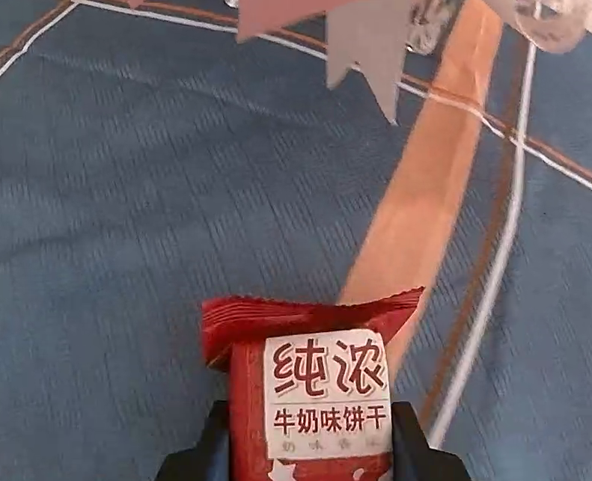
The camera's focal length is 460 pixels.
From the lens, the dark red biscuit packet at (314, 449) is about 10 cm away.
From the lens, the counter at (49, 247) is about 14 cm away.
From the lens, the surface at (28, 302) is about 13 cm away.
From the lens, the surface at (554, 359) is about 14 cm away.
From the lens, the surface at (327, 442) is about 10 cm away.
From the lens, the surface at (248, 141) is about 17 cm away.
